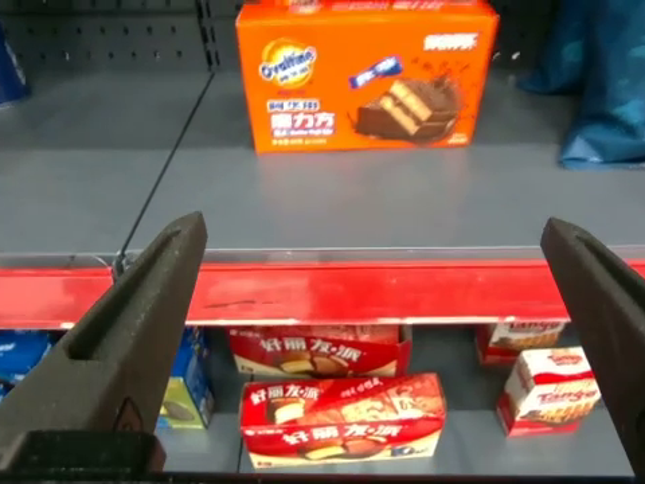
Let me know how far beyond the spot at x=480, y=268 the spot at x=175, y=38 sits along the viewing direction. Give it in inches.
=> 8
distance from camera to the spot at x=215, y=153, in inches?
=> 14
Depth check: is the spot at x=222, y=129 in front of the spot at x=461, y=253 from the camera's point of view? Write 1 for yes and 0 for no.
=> 0
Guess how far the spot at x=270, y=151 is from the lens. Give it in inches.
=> 14
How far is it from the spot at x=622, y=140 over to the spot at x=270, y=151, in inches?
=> 10
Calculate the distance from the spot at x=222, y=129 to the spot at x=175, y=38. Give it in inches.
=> 6
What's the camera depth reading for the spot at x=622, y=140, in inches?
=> 12
